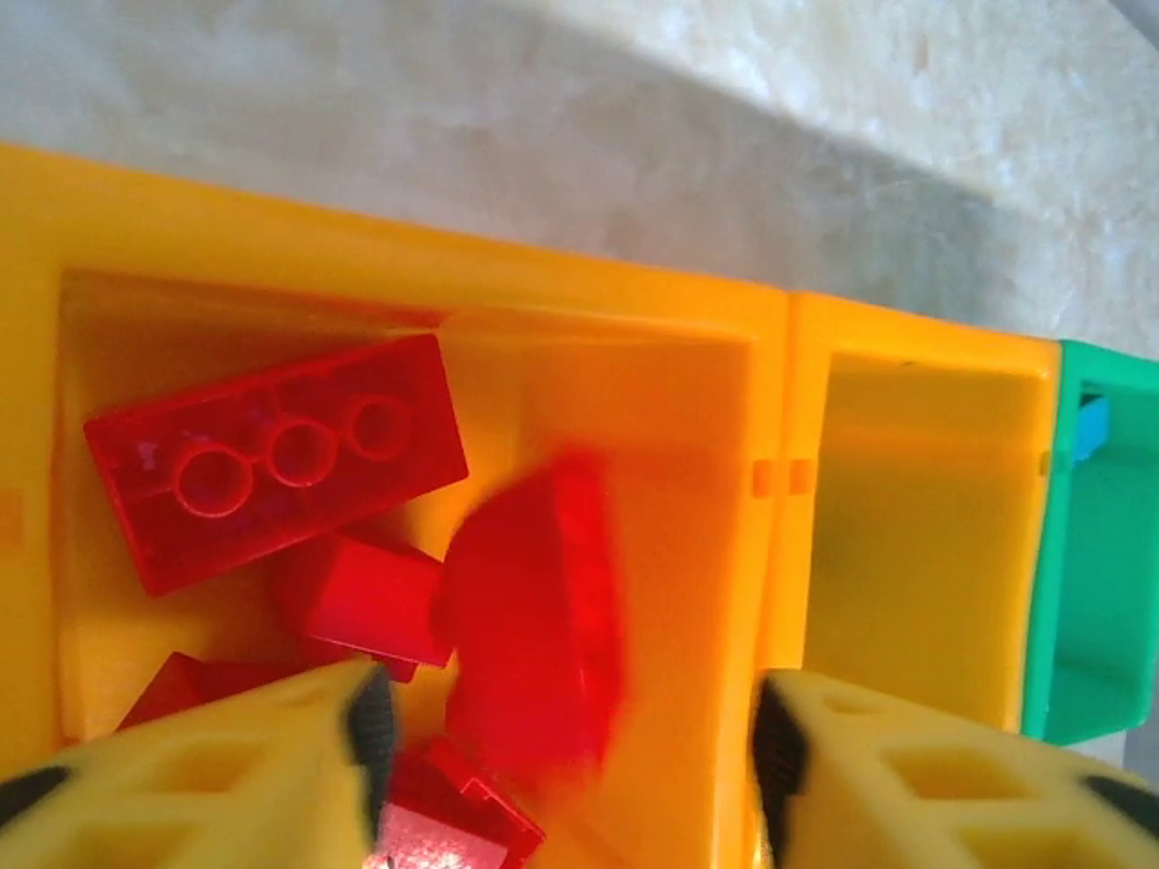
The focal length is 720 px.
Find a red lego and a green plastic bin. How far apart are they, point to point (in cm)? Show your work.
Red lego: at (227, 471), depth ≈ 12.8 cm
Green plastic bin: at (1096, 580), depth ≈ 28.3 cm
Gap across the image ≈ 27.9 cm
Depth gap = 28.3 - 12.8 = 15.5 cm
Distance = sqrt(gap across the image^2 + depth gap^2) = sqrt(27.9^2 + 15.5^2) = 31.9 cm
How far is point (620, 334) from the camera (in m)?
0.12
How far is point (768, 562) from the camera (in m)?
0.13
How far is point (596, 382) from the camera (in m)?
0.16
